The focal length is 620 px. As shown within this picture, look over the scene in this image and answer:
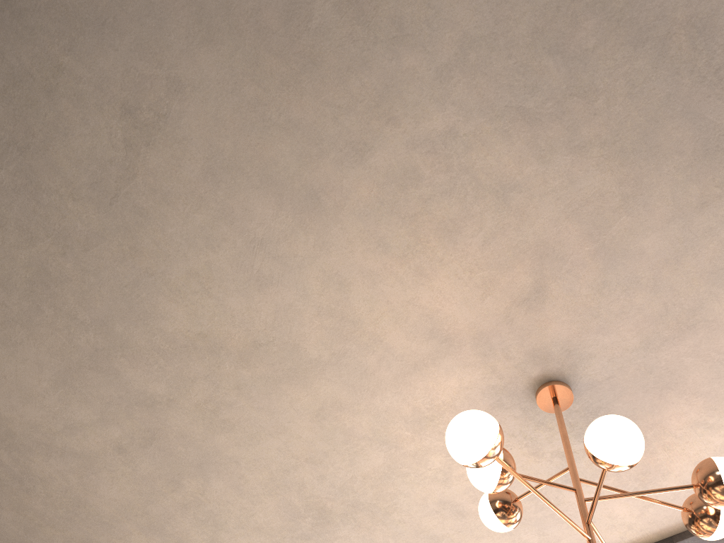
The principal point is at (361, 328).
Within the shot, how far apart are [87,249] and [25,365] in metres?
0.85

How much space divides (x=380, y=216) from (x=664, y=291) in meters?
1.25

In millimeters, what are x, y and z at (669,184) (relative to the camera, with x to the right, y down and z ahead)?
(1193, -561, 2425)

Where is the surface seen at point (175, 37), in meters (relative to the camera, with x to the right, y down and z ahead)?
(-0.70, -1.09, 2.34)

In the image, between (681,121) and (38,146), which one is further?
(38,146)

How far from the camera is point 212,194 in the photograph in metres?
2.65

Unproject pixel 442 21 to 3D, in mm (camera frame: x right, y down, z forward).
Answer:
(285, -1090, 2216)

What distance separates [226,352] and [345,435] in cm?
75

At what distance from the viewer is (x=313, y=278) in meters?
2.80

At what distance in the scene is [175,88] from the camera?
95.9 inches

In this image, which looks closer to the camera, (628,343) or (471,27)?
(471,27)

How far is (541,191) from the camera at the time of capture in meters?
2.49

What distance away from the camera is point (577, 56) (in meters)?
2.23

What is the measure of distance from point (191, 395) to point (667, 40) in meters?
2.59

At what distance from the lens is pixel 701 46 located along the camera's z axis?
2.17 metres

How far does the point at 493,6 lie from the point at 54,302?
2.35 meters

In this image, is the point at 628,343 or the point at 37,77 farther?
the point at 628,343

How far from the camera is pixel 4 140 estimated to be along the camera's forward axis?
2622 mm

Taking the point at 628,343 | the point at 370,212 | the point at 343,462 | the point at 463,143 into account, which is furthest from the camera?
the point at 343,462

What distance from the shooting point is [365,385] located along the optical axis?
3.08 meters

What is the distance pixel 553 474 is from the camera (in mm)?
3250

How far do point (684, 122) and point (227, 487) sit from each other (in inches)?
113

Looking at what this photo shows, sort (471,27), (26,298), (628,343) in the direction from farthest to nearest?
(26,298)
(628,343)
(471,27)
